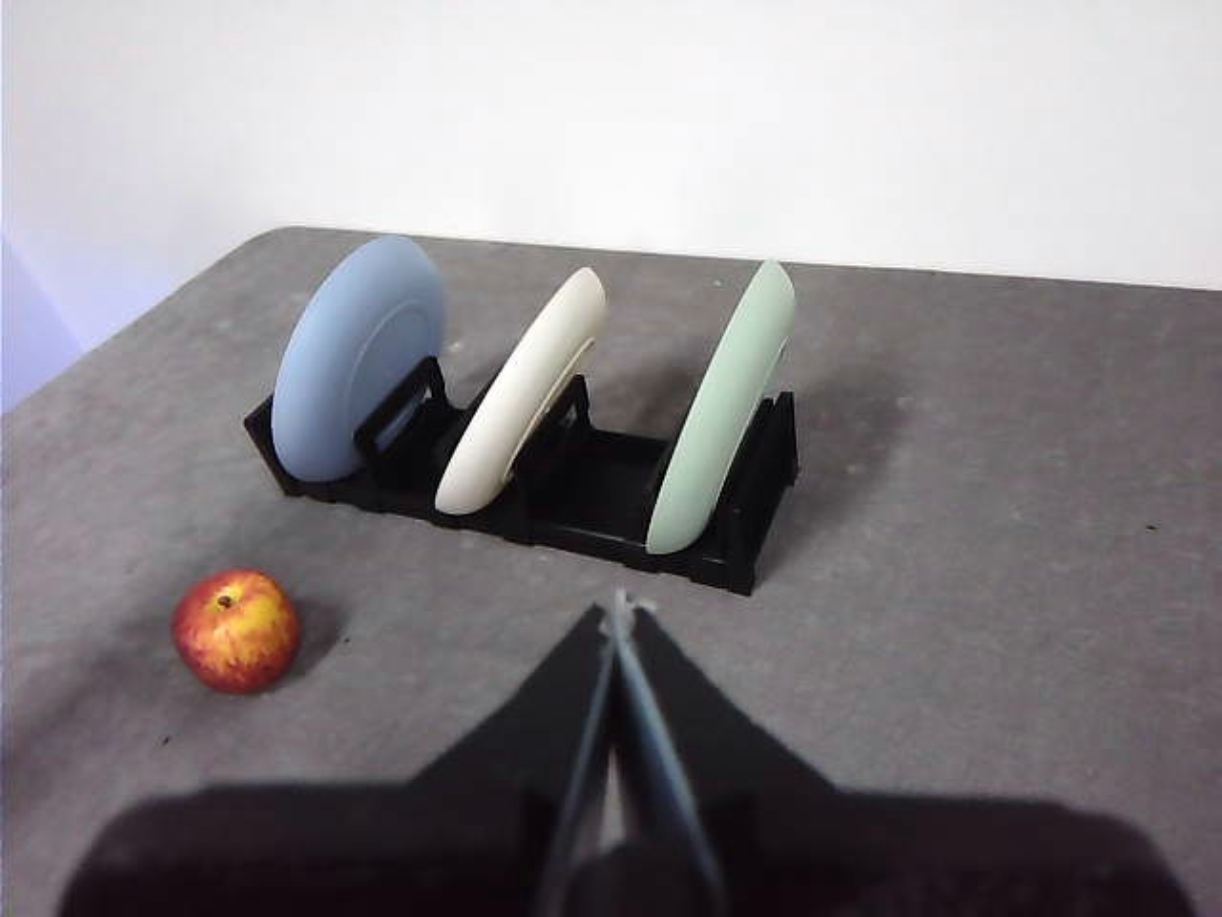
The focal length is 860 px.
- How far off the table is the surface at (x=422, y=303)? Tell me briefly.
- The surface at (x=422, y=303) is 12.8 centimeters above the table.
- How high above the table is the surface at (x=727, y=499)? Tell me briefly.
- Relative to the table, the height of the surface at (x=727, y=499) is 7.6 centimeters.
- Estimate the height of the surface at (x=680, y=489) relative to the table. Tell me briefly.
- Relative to the table, the height of the surface at (x=680, y=489) is 11.5 centimeters.
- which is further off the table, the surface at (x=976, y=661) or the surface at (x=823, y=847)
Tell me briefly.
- Of the surface at (x=976, y=661) and the surface at (x=823, y=847), the surface at (x=823, y=847) is higher.
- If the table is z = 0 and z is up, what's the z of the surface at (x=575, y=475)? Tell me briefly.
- Relative to the table, the height of the surface at (x=575, y=475) is 0.0 centimeters.
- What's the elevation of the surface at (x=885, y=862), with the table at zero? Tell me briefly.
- The surface at (x=885, y=862) is 39.6 centimeters above the table.
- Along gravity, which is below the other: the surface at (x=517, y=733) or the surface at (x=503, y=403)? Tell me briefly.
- The one that's lower is the surface at (x=503, y=403).
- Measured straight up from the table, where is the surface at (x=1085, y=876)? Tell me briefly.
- Measured up from the table, the surface at (x=1085, y=876) is at 39.5 centimeters.
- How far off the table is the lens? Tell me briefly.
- The camera is 44.2 centimeters above the table.
